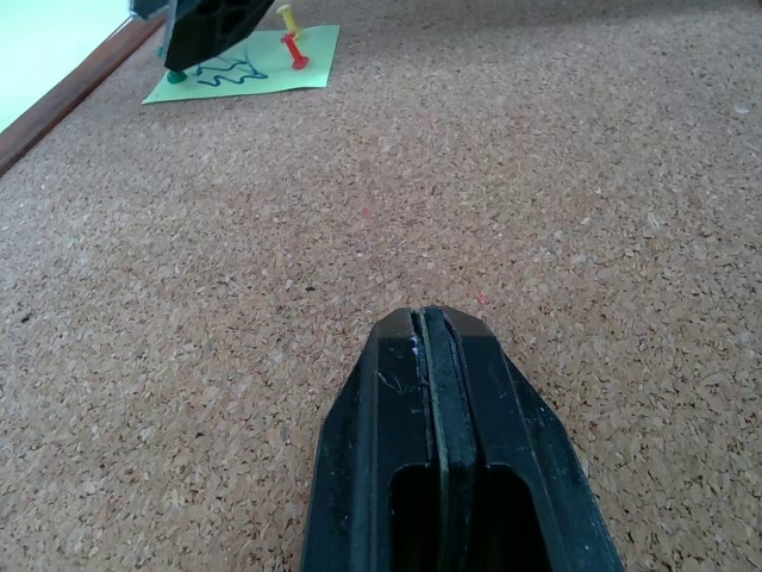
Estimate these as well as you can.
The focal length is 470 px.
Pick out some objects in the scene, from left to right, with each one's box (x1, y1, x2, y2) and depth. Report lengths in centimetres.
- green paper note: [143, 25, 339, 104], 19.9 cm
- green push pin: [167, 70, 187, 85], 19.9 cm
- red push pin: [281, 32, 310, 70], 19.1 cm

